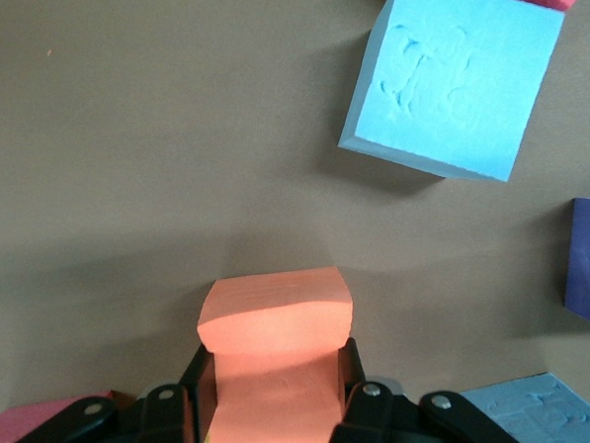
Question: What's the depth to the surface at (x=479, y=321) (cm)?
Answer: 20.3 centimetres.

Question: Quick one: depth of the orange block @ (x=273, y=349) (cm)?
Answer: It's about 14.1 centimetres away.

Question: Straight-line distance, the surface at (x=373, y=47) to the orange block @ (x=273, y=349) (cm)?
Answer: It's about 12.7 centimetres.

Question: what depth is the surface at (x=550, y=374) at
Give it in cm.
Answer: Estimated at 20.4 centimetres.

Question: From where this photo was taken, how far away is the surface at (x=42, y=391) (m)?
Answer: Estimated at 0.212 metres.

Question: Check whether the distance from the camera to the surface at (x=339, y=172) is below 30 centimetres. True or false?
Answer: True.

